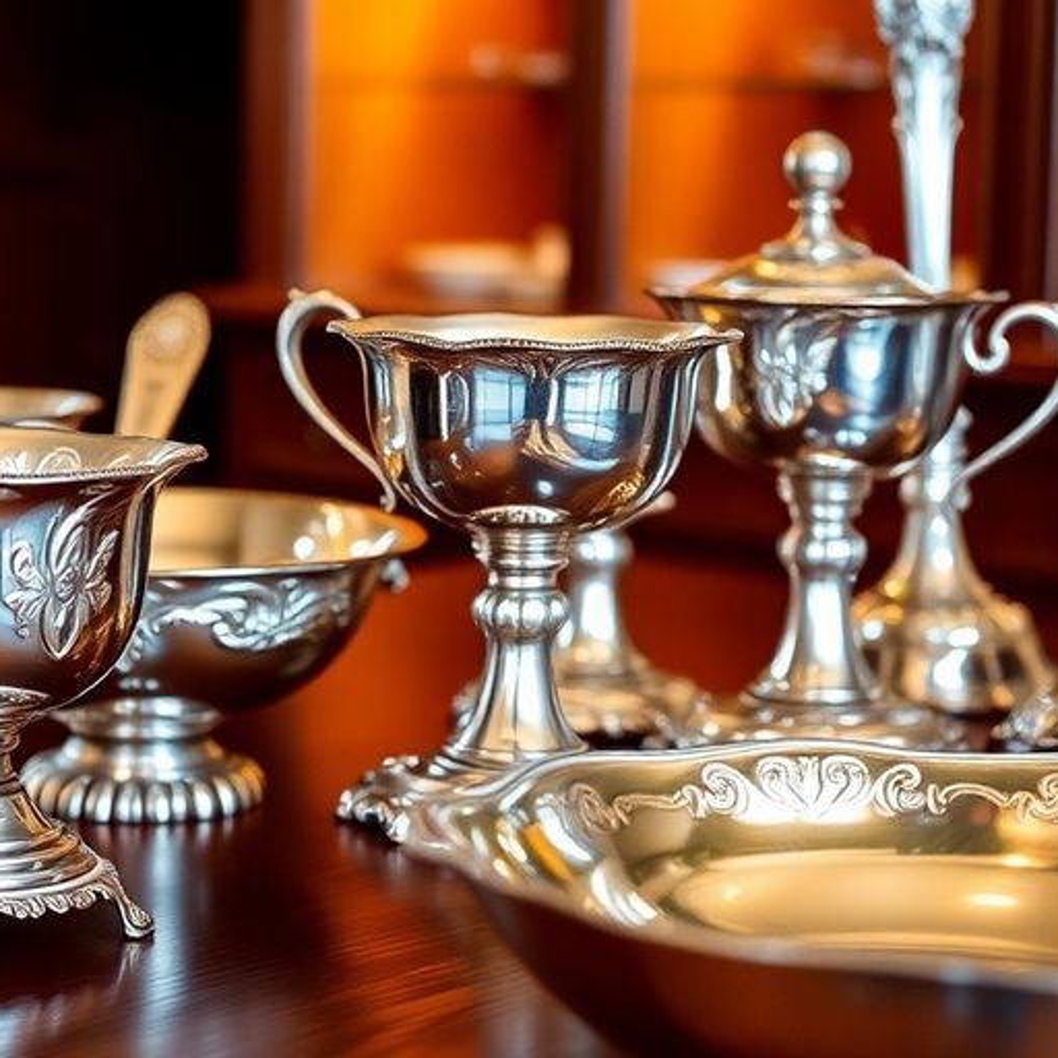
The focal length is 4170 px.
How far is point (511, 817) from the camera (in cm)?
127.3
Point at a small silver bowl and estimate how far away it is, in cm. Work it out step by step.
Position in the image: (215, 649)
Opposite edges: (79, 815), (337, 503)
Span in pixels = √((337 - 79)² + (815 - 503)²) = 405 px
True span ≈ 14.2 cm
Depth = focal length × true span / span in pixels = 4170 × 14.2 / 405 = 146.2 cm
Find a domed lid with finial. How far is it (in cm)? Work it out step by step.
Position in the image: (815, 244)
Opposite edges: (769, 298), (848, 149)
Span in pixels = √((848 - 769)² + (298 - 149)²) = 169 px
True span ≈ 6.3 cm
Depth = focal length × true span / span in pixels = 4170 × 6.3 / 169 = 155.4 cm
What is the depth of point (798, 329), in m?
1.516
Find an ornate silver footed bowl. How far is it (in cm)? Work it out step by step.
Position in the image: (837, 434)
Opposite edges: (821, 734), (846, 151)
Span in pixels = √((846 - 821)² + (734 - 151)²) = 584 px
True span ≈ 21.6 cm
Depth = focal length × true span / span in pixels = 4170 × 21.6 / 584 = 154.2 cm
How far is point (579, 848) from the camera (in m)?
1.284
